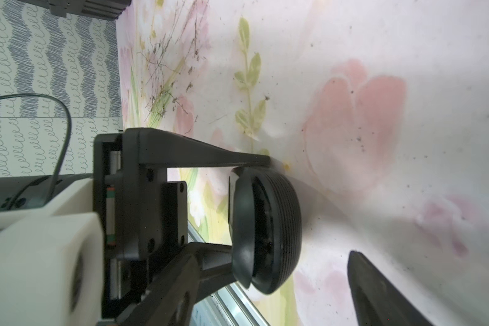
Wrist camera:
[request] From the wrist cam's point of view, where is the mouse located at <275, 223> relative to the gripper's aim, horizontally and vertically?
[reply] 0.2 centimeters to the right, 1.2 centimeters up
[request] Forward gap along the gripper's pointing direction between gripper tips and the mouse located at <275, 223>?
[reply] 1.3 centimeters
